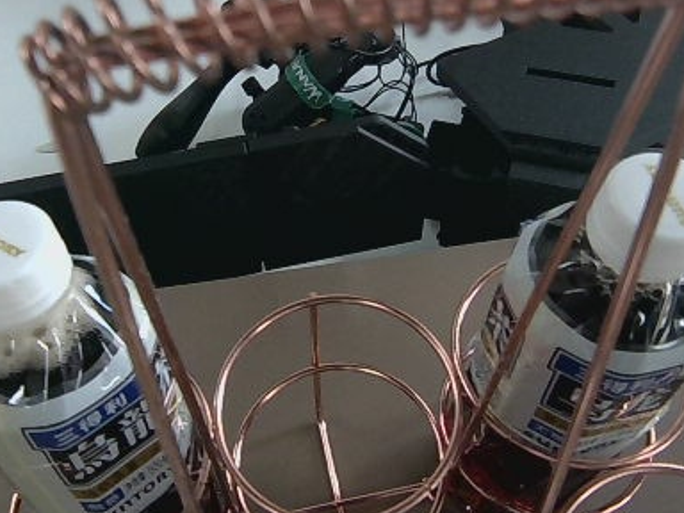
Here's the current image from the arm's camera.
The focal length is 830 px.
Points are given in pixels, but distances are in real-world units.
**Question:** Between point column 683, row 456 and point column 412, row 207, what's the distance?
**Answer:** Approximately 20 cm

**Question:** Between point column 18, row 291 and point column 513, row 154, what's the distance?
**Answer:** Approximately 33 cm

**Question:** Between point column 294, row 273 and point column 227, row 287, what's the distance?
**Answer:** Approximately 4 cm

**Question:** Is point column 624, row 27 less than 30 cm away from where the picture was taken?
**Answer:** No

**Question:** Does the camera see point column 683, row 456 from a shorter distance than point column 18, row 291?
**Answer:** No

**Question:** If I'm looking through this camera, how far away is point column 227, row 287?
**Answer:** Approximately 45 cm

